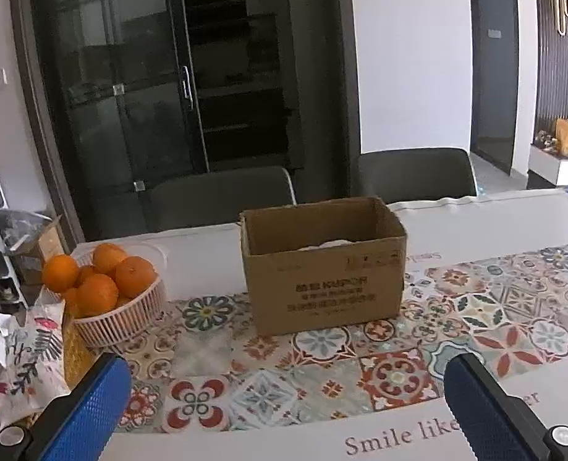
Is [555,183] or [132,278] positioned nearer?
[132,278]

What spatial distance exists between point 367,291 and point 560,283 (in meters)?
0.415

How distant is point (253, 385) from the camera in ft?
1.614

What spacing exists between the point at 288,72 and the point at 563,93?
2342 mm

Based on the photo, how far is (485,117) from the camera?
3.439 metres

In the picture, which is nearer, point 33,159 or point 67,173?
point 33,159

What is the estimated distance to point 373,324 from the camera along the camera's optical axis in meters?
0.575

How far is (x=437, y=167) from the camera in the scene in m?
0.997

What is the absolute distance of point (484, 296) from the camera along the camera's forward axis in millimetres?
597

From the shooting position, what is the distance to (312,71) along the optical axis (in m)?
1.755

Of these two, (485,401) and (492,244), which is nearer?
(485,401)

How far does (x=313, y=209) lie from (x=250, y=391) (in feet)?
1.019

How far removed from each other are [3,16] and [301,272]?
1913 mm

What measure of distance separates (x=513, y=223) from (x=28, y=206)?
83.30 inches

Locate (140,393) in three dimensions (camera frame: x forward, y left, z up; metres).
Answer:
(0.486, 0.208, -0.234)

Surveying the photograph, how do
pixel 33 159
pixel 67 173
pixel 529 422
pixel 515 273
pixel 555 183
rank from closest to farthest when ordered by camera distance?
pixel 529 422
pixel 515 273
pixel 33 159
pixel 67 173
pixel 555 183

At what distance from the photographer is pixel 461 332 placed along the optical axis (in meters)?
0.529

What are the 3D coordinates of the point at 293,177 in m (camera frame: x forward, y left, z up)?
(2.016, -0.052, 0.282)

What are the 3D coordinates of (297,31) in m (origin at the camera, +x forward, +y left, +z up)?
(1.662, -0.063, 0.962)

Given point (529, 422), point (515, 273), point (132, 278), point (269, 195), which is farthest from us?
point (269, 195)

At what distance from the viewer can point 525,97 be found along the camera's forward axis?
252.2 centimetres

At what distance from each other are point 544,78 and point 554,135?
469mm

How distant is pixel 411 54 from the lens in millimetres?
1528
